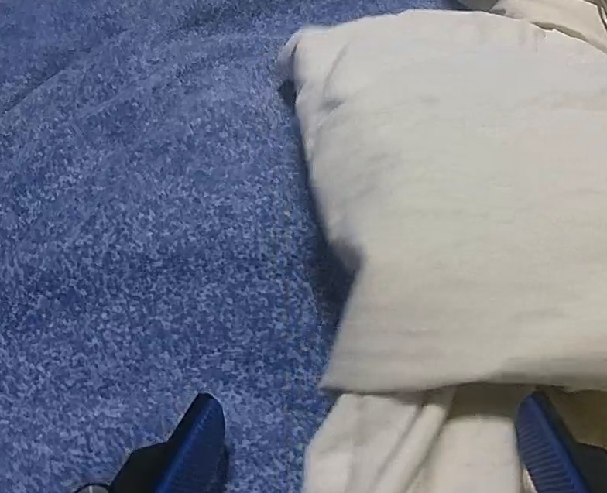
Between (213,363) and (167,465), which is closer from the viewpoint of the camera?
(167,465)

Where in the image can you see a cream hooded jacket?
(572, 207)

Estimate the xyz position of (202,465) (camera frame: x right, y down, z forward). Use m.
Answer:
(-0.025, 0.049, 0.100)

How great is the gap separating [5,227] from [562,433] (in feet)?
0.74

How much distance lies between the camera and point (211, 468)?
10.5cm

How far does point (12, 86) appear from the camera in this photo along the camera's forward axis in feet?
0.88

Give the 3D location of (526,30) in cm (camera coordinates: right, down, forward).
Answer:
(14.0, -14.6, 26.7)

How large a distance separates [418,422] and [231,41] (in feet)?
0.93

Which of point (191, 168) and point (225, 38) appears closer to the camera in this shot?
point (191, 168)

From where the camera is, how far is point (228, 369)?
6.26 inches

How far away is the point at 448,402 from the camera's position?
0.371ft

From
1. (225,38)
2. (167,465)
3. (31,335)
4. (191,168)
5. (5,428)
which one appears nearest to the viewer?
(167,465)

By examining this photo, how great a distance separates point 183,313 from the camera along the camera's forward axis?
0.561ft

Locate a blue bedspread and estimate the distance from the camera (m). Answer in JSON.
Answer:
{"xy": [29, 178], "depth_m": 0.213}

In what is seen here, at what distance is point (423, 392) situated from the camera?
0.380ft

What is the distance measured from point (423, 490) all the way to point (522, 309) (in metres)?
0.05

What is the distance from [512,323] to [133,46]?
289 mm

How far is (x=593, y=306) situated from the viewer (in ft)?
0.36

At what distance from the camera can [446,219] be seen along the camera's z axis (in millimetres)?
137
